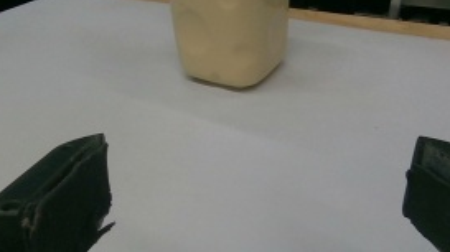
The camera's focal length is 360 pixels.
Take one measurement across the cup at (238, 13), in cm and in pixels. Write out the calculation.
True span: about 9.8 cm
Opposite edges: (172, 13), (287, 13)
Span in pixels = 287 - 172 = 115 px
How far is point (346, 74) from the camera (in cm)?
32.0
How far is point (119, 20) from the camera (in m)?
0.490
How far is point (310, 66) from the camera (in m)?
0.339
